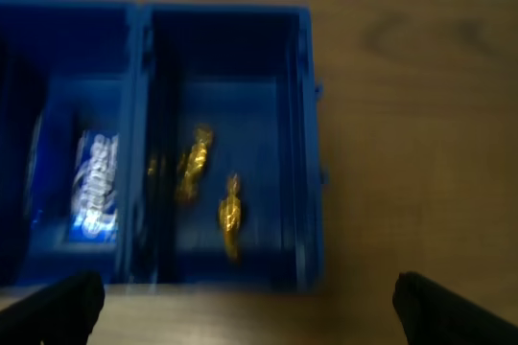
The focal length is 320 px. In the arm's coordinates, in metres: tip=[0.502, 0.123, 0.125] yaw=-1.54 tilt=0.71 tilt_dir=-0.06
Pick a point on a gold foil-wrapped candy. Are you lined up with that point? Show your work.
Gold foil-wrapped candy: pixel (197, 162)
Where the gripper would land if it went straight down: (238, 255)
Error right in the picture: about -0.034 m
Error up in the picture: about 0.068 m
Picture right, in the arm's axes = (cos(yaw), sin(yaw)) = (cos(-1.54), sin(-1.54)) = (0.031, -1.000)
Picture up, in the arm's axes = (-sin(yaw), cos(yaw)) = (1.000, 0.031)
Move = error right * picture right + error up * picture up = -0.034 * (0.031, -1.000) + 0.068 * (1.000, 0.031) = (0.067, 0.036) m
Target = tip + move = (0.502, 0.123) + (0.067, 0.036) = (0.569, 0.159) m
Length of the move = sqrt(0.067^2 + 0.036^2) = 0.076 m
Lined up (within 0.02 m)? 0.076 >= 0.02, so no
